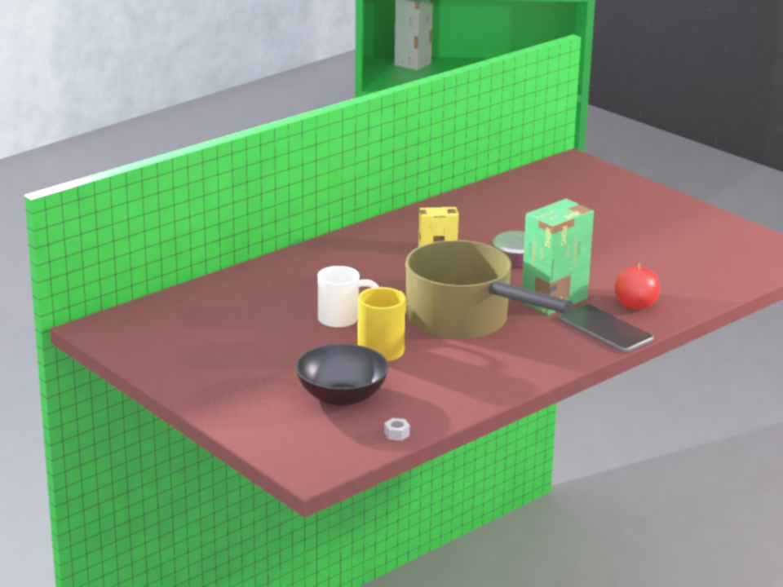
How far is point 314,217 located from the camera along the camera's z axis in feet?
10.833

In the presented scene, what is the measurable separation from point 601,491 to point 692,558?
0.302 metres

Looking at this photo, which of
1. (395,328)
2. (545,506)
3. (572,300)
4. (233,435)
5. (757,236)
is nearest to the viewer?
(233,435)

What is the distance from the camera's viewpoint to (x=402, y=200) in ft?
11.276

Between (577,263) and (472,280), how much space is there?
0.589ft

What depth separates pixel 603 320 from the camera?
118.81 inches

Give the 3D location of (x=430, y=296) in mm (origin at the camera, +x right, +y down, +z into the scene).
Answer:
(62, 5, 2952)

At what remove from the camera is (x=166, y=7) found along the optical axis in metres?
5.960

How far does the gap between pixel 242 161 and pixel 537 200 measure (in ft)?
2.026

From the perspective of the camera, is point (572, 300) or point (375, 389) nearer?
point (375, 389)

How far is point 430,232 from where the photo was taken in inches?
126.95

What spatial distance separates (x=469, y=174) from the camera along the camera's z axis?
11.597 feet

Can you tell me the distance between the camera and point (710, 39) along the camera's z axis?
5742mm

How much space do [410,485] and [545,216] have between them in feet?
3.036

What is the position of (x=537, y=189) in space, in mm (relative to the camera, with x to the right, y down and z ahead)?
(276, -196, 3508)

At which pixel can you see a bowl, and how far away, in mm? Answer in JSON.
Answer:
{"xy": [342, 372], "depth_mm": 2842}

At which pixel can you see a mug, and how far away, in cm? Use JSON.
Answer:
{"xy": [339, 295], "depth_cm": 297.6}

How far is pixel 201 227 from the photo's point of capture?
3134 mm

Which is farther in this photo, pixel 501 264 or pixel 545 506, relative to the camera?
pixel 545 506
